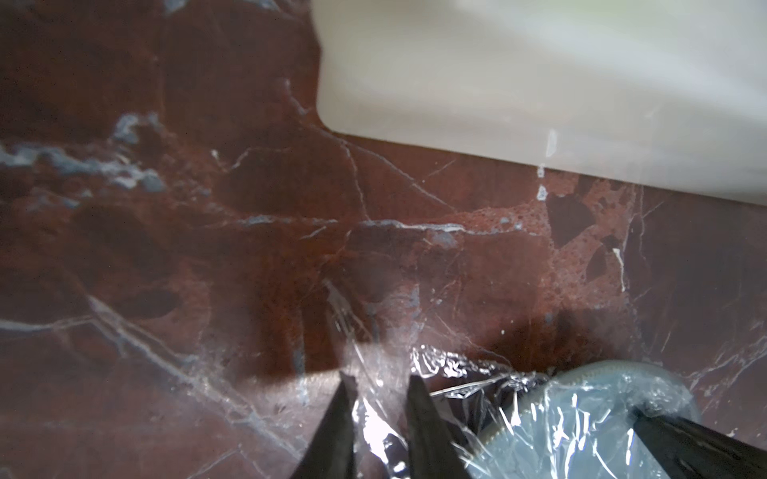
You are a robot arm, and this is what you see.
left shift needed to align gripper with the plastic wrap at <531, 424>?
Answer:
nope
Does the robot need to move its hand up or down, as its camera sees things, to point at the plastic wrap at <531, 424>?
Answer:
down
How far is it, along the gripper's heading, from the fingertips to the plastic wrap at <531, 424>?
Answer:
0.4 inches
